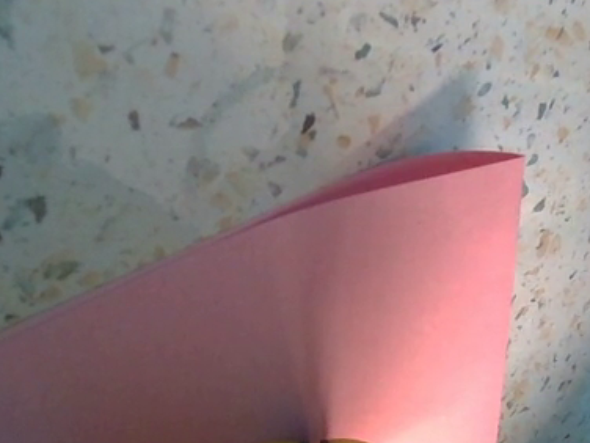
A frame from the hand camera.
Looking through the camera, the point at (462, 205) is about 90 mm away.
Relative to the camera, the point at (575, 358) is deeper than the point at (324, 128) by 61 mm.
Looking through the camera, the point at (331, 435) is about 92 mm away.
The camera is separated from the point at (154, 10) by 57 mm.
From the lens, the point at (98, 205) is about 60 mm away.
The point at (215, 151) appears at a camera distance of 65 mm.
